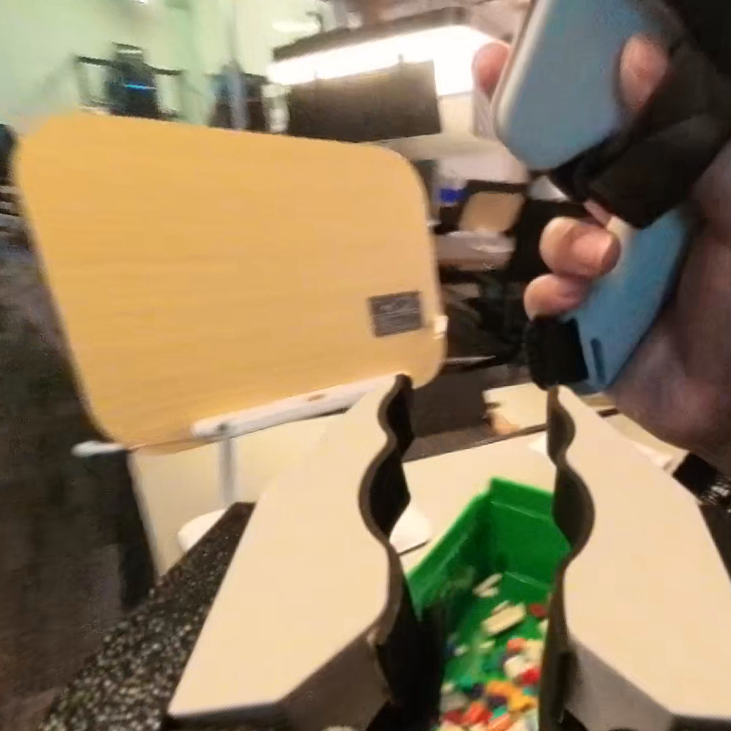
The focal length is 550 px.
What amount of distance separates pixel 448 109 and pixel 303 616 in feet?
1.979

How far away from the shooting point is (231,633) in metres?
0.072

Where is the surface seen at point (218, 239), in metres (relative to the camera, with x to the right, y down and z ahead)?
(-0.105, -0.092, 0.482)

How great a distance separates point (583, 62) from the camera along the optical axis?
13.7 cm

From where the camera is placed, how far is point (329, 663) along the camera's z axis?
0.065m

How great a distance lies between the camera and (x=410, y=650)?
39.9 centimetres

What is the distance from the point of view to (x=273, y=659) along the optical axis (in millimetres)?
67

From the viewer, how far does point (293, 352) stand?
20.25 inches

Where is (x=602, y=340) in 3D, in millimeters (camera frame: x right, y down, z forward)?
(79, -8, 172)

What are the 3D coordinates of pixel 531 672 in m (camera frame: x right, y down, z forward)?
(0.133, 0.246, 0.390)

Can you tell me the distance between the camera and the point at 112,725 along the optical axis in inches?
2.48

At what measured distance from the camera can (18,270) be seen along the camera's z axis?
5056 millimetres

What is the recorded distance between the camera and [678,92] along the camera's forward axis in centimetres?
12.3
